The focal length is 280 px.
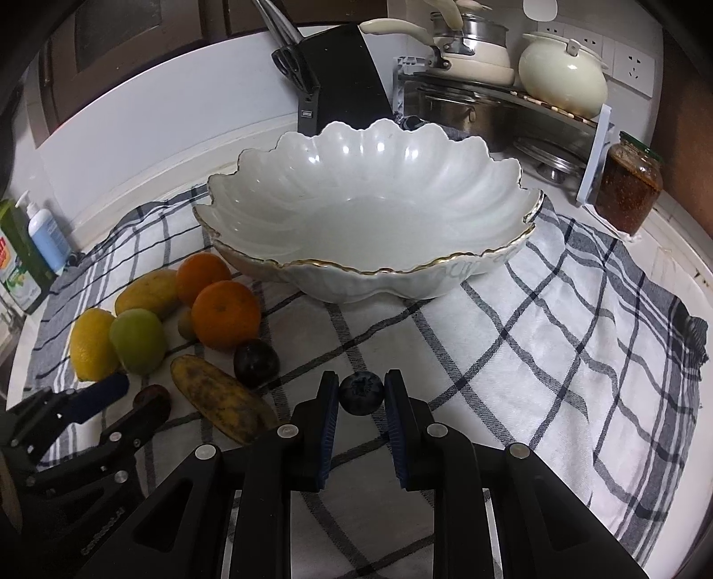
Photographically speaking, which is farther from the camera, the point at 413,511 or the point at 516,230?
the point at 516,230

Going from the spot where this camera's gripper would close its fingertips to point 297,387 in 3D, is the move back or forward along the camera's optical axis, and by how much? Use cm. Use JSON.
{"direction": "forward", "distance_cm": 2.7}

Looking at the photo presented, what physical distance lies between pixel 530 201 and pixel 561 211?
0.195 metres

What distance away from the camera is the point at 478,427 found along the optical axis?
0.440ft

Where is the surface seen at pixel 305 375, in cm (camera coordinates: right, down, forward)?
(-3.4, 4.2, 16.1)

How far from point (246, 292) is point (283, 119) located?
43.5cm

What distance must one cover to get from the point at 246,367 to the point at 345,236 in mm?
146

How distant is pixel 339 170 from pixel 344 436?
286 mm

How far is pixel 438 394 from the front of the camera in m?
0.149

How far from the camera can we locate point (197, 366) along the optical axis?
0.452 ft

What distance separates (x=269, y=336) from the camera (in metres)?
0.180

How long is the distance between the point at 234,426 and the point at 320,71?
441 millimetres

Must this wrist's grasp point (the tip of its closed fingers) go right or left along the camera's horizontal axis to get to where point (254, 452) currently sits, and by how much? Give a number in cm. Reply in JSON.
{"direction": "left", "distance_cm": 2.9}

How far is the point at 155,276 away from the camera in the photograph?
184 mm

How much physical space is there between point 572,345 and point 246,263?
0.751 feet

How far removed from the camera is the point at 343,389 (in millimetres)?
118

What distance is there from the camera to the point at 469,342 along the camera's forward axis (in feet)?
0.558

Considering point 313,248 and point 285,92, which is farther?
point 285,92

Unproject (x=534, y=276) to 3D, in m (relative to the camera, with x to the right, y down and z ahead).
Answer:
(0.152, -0.026, 0.205)

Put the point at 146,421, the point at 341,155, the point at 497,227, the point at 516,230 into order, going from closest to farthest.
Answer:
the point at 146,421
the point at 516,230
the point at 497,227
the point at 341,155

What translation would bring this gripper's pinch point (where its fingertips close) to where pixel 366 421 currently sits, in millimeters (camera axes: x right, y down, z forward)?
(3, 27, 13)

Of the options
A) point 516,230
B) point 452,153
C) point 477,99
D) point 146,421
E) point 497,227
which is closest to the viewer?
point 146,421

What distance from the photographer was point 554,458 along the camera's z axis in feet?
0.371

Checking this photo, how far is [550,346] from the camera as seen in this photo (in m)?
0.162

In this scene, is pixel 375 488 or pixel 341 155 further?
pixel 341 155

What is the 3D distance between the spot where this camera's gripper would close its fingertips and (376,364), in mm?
36

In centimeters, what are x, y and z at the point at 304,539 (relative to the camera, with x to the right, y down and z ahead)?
(-2.8, 11.8, 10.0)
